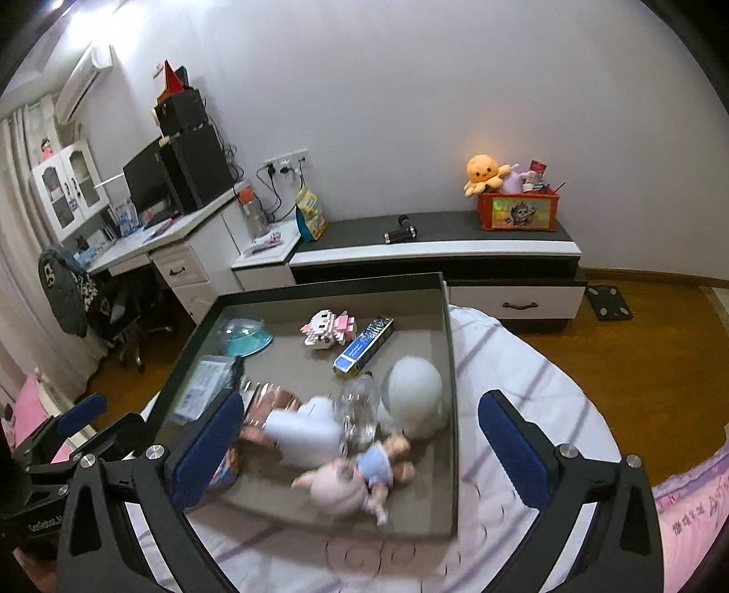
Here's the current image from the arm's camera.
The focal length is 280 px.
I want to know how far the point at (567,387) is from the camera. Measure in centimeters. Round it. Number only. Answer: 20
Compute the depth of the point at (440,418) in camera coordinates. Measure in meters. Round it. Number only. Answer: 0.20
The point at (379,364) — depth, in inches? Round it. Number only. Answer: 11
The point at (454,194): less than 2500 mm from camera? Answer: Yes
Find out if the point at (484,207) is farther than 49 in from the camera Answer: No
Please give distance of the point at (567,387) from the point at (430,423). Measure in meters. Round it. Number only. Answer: 0.14
